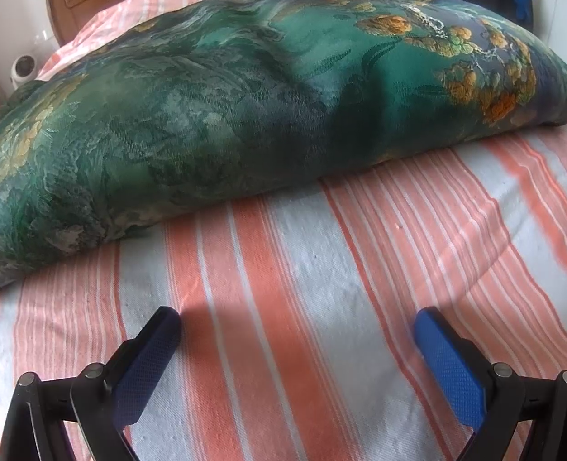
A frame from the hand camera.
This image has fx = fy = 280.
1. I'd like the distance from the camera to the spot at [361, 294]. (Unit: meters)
0.119
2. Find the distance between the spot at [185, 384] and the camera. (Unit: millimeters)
102
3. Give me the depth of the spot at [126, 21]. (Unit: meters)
0.891
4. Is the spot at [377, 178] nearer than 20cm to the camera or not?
Yes.
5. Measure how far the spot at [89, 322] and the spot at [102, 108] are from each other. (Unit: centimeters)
10.6
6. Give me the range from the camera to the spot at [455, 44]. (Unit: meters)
0.105
